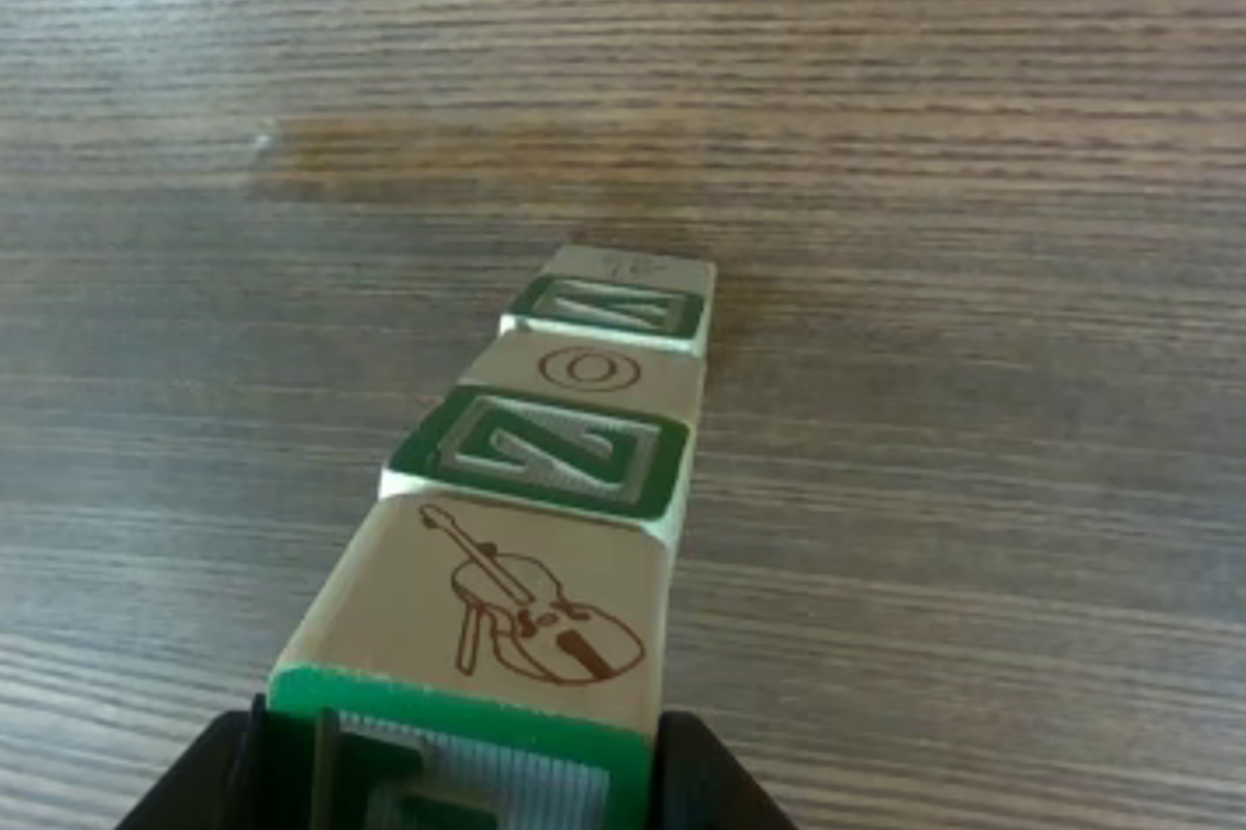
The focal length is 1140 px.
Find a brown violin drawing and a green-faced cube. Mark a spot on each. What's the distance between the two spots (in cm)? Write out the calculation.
Brown violin drawing: pixel (561, 639), depth ≈ 9.4 cm
Green-faced cube: pixel (467, 667), depth ≈ 8.9 cm
Gap across the image ≈ 0.8 cm
Depth gap = 9.4 − 8.9 = 0.5 cm
Straight-line distance = √(gap across the image² + depth gap²) = √(0.8² + 0.5²) = 0.9 cm
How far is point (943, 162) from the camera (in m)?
0.207
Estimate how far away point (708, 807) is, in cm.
7.5
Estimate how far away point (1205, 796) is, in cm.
22.7
